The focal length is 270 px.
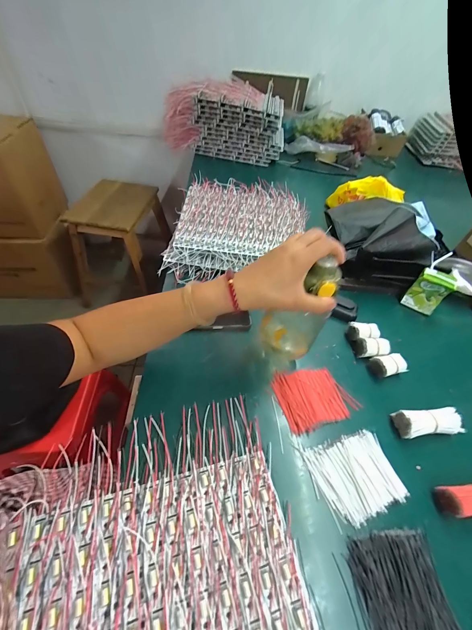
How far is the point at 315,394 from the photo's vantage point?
420 millimetres

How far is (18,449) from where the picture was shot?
2.021 ft

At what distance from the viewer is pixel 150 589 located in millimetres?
266

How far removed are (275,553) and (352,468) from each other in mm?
142

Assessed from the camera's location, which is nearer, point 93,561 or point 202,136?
point 93,561

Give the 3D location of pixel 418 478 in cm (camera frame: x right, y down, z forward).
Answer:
(25.2, 22.7, 36.8)

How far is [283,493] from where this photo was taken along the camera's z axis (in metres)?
0.342

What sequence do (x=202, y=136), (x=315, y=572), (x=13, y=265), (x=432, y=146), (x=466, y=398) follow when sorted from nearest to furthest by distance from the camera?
(x=315, y=572) → (x=466, y=398) → (x=202, y=136) → (x=432, y=146) → (x=13, y=265)

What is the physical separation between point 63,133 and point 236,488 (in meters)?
1.452

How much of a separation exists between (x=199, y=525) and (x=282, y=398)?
0.633 ft

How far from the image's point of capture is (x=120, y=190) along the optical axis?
1.121 m

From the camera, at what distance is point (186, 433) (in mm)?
367

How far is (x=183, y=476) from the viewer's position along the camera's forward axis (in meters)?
0.333

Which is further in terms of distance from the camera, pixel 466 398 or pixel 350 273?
pixel 350 273

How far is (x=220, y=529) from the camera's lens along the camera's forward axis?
0.305m

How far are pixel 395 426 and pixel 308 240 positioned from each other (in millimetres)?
318

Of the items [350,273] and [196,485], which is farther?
[350,273]

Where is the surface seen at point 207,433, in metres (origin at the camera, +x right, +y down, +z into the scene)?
(-0.039, 0.164, 0.368)

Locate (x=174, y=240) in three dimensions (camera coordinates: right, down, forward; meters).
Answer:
(-0.128, -0.156, 0.558)

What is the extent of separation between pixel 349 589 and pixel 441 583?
0.109 meters

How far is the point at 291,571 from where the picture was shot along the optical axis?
0.944ft

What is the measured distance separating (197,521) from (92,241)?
5.015ft

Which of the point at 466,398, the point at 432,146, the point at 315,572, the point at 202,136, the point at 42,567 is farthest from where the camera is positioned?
the point at 432,146
